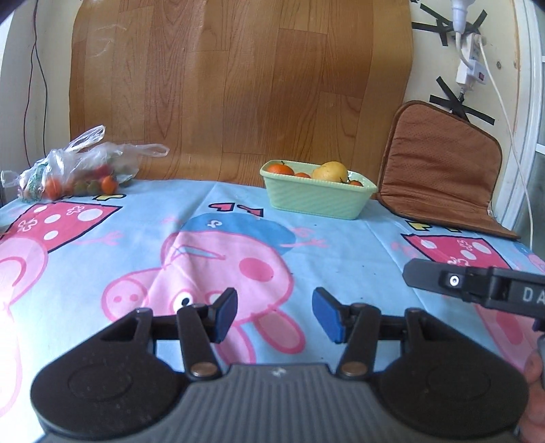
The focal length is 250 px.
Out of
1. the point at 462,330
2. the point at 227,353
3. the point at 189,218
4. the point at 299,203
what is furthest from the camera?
the point at 299,203

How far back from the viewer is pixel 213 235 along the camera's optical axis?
27.0 cm

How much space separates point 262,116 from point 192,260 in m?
0.34

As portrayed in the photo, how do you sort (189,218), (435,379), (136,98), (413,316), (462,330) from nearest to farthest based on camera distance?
(435,379), (413,316), (462,330), (189,218), (136,98)

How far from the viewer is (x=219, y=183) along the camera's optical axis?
1.454ft

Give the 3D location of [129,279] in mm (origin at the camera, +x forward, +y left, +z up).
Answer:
(186, 126, -38)

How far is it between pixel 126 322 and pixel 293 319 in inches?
4.70

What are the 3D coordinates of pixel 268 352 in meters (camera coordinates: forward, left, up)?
(0.146, 0.006, -0.074)

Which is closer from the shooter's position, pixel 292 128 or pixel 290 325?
pixel 290 325

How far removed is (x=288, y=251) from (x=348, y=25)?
0.44 metres

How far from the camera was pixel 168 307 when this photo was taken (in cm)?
16.6

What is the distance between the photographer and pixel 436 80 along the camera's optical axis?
40.6 cm

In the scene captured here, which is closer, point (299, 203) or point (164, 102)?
point (299, 203)

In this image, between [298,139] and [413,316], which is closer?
[413,316]

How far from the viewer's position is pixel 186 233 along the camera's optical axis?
0.862ft

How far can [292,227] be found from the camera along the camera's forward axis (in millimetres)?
311

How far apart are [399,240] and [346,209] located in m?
0.09

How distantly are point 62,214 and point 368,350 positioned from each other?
0.40 meters

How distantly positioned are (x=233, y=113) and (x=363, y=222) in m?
0.31

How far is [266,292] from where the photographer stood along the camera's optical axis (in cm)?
19.8

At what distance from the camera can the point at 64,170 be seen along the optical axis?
304mm

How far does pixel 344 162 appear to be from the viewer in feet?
1.65

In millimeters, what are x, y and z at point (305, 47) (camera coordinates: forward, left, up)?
(370, -48, 340)
